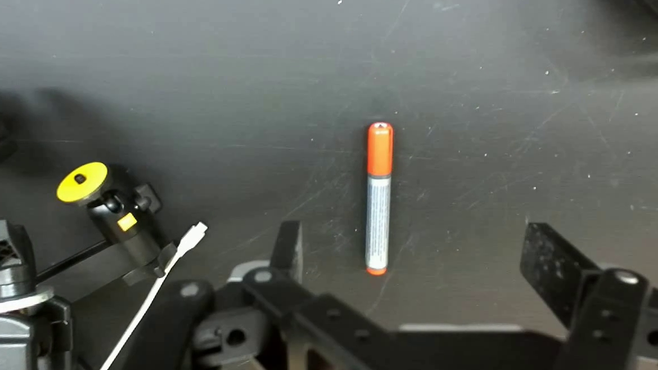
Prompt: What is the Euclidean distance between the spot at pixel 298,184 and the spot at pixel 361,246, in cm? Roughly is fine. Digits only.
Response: 8

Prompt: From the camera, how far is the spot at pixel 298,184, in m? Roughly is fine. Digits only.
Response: 0.33

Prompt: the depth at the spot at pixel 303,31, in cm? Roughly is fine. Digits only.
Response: 28

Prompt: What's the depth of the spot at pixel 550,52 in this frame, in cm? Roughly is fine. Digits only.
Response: 29

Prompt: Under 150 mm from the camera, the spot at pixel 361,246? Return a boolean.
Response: false

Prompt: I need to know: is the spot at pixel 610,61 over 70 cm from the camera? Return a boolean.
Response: false

